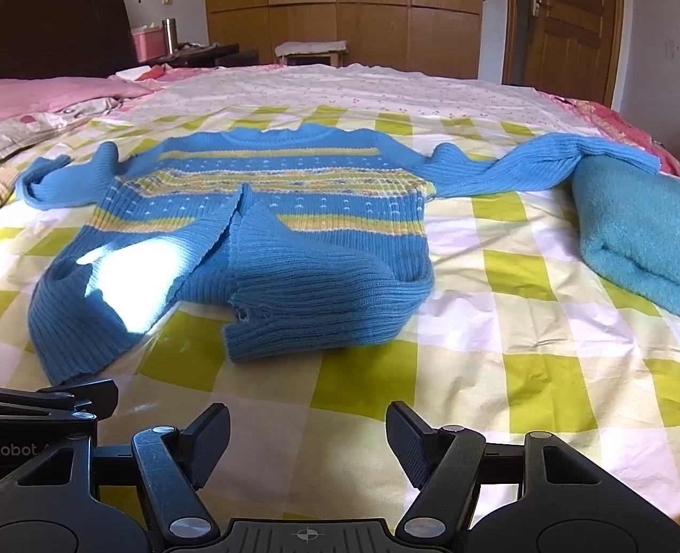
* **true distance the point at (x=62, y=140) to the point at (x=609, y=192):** 88.2 cm
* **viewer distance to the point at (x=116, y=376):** 21.5 cm
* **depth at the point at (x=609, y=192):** 30.8 cm
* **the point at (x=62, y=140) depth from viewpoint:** 62.8 cm
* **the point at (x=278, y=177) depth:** 41.8 cm
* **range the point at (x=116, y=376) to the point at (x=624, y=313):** 37.2 cm
